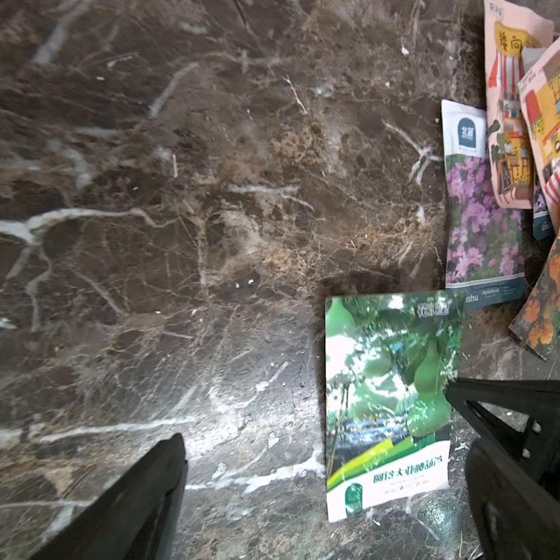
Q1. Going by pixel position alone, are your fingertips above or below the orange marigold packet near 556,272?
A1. Below

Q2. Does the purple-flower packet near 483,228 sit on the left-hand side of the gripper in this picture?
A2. No

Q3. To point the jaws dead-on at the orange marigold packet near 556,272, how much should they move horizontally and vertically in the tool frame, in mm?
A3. 253 millimetres right and 57 millimetres down

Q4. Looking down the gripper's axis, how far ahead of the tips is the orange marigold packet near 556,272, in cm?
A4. 24.1 centimetres

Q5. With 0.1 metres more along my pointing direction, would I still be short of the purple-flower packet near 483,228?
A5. Yes

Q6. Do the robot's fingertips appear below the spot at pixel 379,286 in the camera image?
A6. Yes

